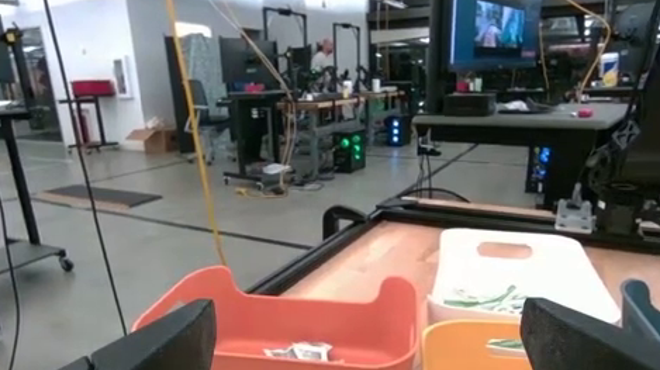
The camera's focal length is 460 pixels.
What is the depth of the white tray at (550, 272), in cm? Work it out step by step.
Real span ≈ 14.6 cm
Opposite edges: (437, 276), (598, 277)
Span in pixels = √((598 − 437)² + (277 − 276)²) = 161 px
Depth = focal length × real span ÷ span in pixels = 460 × 14.6 ÷ 161 = 41.7 cm
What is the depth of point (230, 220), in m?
3.040
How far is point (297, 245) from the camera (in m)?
2.585
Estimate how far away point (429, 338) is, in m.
0.328
